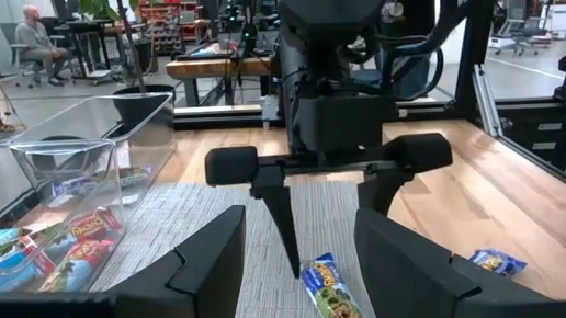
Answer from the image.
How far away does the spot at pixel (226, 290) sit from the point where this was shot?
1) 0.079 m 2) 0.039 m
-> 1
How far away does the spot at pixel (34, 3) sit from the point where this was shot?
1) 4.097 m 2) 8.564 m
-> 1
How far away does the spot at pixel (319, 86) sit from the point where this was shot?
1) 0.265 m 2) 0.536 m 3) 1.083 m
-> 1
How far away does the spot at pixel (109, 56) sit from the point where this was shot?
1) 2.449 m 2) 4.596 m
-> 2
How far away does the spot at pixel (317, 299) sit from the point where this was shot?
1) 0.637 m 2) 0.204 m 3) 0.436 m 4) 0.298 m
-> 4
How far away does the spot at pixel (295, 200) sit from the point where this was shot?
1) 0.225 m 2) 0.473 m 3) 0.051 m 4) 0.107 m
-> 2
